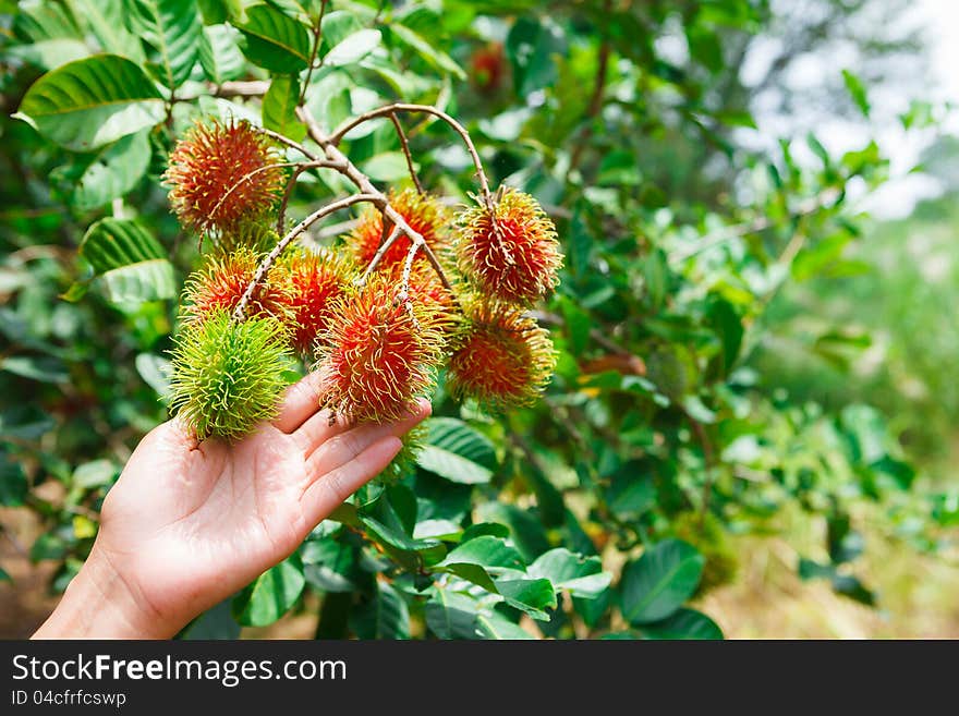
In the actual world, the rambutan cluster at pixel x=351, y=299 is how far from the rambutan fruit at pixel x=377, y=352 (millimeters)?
26 mm
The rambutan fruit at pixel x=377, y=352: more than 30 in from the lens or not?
No
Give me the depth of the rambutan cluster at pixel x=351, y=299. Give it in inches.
14.6 in
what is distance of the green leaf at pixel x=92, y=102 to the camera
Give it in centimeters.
44.2 cm
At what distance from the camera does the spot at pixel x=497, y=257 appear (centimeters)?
37.8 cm
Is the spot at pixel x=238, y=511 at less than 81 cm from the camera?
Yes
